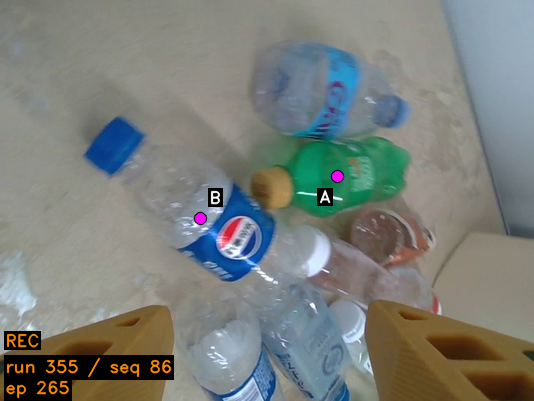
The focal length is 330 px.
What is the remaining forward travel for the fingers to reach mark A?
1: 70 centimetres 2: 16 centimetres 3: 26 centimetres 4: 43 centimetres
2
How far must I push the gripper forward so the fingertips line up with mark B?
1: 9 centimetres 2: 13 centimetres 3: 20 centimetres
1
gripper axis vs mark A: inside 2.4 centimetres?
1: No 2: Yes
1
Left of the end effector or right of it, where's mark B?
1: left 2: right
1
